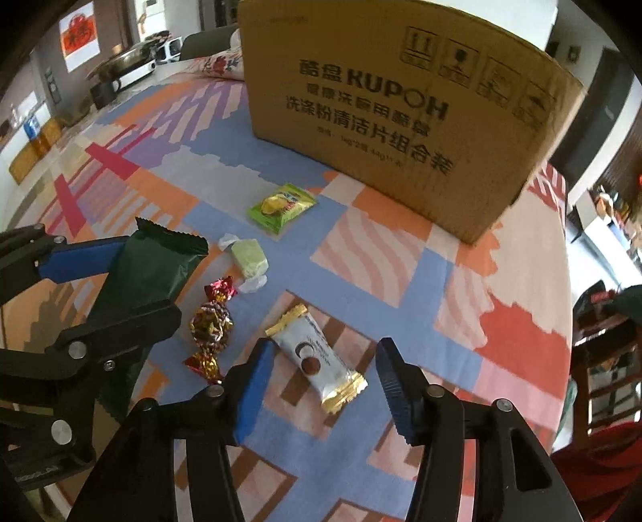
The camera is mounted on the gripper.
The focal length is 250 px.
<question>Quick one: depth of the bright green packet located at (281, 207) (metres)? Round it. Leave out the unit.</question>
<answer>0.16</answer>
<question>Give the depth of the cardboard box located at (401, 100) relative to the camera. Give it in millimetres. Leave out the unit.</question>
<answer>112</answer>
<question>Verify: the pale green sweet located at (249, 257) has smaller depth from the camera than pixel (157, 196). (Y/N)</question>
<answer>Y.</answer>
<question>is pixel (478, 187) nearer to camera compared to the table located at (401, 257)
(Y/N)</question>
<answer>Y.</answer>
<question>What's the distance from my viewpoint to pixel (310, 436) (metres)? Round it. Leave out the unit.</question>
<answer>0.11</answer>
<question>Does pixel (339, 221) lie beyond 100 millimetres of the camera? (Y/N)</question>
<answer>Y.</answer>
